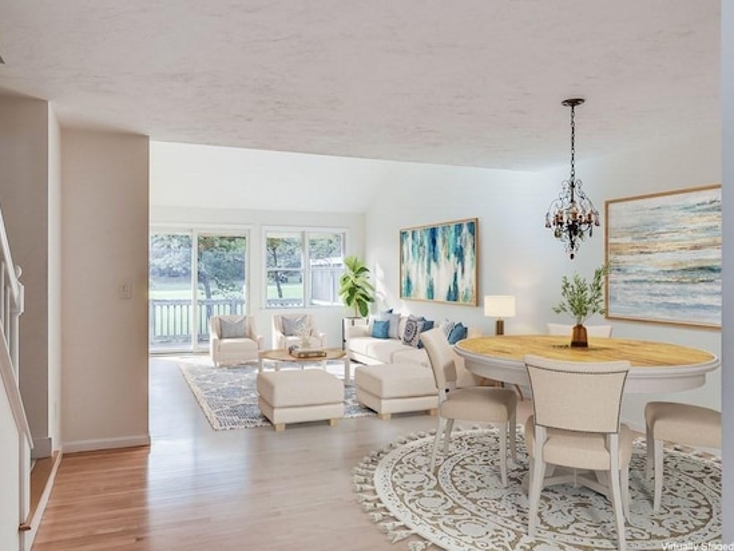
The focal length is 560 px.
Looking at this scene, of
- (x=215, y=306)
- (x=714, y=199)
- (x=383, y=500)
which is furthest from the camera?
(x=215, y=306)

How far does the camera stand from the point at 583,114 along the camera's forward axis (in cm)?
382

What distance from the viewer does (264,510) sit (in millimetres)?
3120

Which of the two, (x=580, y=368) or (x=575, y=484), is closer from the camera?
(x=580, y=368)

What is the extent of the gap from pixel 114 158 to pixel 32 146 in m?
0.75

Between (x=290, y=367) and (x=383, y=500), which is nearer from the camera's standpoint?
(x=383, y=500)

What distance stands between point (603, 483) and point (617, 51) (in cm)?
246

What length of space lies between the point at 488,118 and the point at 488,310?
2.60m

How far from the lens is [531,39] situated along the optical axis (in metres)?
2.57

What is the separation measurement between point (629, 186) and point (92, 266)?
4.53 m

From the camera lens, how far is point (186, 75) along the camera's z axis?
118 inches

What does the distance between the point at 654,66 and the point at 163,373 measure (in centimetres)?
657

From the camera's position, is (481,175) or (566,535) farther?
(481,175)

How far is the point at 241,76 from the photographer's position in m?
3.02

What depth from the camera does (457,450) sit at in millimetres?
4247

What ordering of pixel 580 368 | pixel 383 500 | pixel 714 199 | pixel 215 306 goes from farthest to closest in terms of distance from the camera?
pixel 215 306 > pixel 714 199 > pixel 383 500 > pixel 580 368

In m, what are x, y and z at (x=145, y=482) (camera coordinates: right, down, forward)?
(-1.43, 1.33, 3.52)

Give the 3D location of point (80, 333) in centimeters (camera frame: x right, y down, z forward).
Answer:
(-217, 44, 415)

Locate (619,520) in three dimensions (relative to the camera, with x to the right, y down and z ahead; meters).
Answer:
(1.22, 1.19, 2.74)

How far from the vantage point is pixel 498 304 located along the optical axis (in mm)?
5955

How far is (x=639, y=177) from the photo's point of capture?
16.0 feet

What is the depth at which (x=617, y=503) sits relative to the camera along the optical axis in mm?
2773

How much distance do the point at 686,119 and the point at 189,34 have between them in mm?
3370
